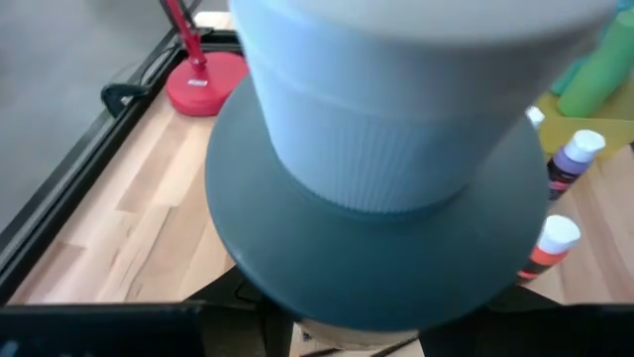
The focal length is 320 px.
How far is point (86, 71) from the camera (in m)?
2.108
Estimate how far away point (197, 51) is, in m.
0.499
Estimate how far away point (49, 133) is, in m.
1.771
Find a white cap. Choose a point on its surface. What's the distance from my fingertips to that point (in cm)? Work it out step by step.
Where the fingertips would meet: at (349, 237), depth ≈ 11.0 cm
White cap: at (586, 143), depth ≈ 31.4 cm
Ahead = object depth − fingertip depth = 31.4 − 11.0 = 20.4 cm
Right of the fingertips ≈ 25.4 cm
Down from the fingertips ≈ -5.7 cm
Straight-line distance = √(ahead² + right² + down²) = √(20.4² + 25.4² + (-5.7)²) = 33.1 cm
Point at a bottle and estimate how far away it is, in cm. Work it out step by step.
Pixel: (571, 160)
Opposite edges: (558, 152), (581, 174)
Size in the image = √((581 − 558)² + (174 − 152)²) = 32 px
Actual size ≈ 3.2 cm
Depth = focal length × actual size ÷ size in the image = 320 × 3.2 ÷ 32 = 32.0 cm
